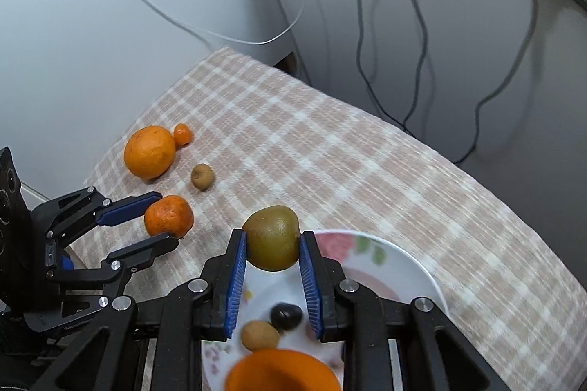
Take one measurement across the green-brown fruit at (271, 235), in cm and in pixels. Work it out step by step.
Physical span ≈ 3.3 cm
Endpoints: (267, 207), (277, 270)
Apparent span = √((277 − 267)² + (270 − 207)²) = 64 px
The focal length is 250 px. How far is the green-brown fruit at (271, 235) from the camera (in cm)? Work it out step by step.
Depth = focal length × physical span ÷ apparent span = 250 × 3.3 ÷ 64 = 12.9 cm
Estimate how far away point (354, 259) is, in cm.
16.7
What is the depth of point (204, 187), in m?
0.27
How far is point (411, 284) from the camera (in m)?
0.14
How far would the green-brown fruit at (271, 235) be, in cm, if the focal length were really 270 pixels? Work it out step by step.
Depth = focal length × physical span ÷ apparent span = 270 × 3.3 ÷ 64 = 13.9 cm
